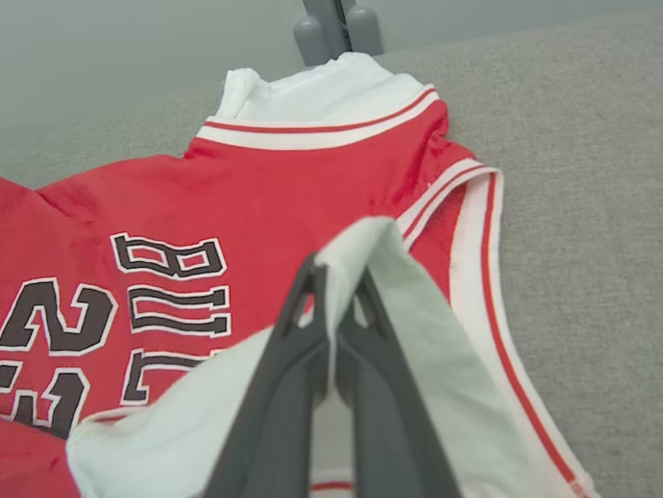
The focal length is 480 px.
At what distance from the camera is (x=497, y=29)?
1.882ft

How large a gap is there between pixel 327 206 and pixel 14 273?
7.78 inches

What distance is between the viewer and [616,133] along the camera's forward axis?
0.237 metres

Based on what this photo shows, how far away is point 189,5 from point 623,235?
22.79 inches

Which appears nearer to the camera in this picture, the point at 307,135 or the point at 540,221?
the point at 540,221

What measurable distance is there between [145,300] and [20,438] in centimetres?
8.1

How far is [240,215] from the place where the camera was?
10.54 inches

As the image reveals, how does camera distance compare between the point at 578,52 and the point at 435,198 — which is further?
the point at 578,52

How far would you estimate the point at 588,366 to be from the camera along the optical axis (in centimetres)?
18.2

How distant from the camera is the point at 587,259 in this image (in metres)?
0.204

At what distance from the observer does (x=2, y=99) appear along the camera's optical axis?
76.8cm

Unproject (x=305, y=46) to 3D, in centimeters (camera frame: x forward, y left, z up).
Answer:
(61.0, 3.4, 26.5)

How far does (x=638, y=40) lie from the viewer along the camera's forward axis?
0.907 ft

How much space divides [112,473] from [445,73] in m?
0.282

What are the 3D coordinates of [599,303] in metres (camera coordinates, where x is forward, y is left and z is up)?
(0.193, -0.111, -0.023)

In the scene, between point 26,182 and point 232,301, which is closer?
point 232,301

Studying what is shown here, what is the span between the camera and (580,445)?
6.66 inches
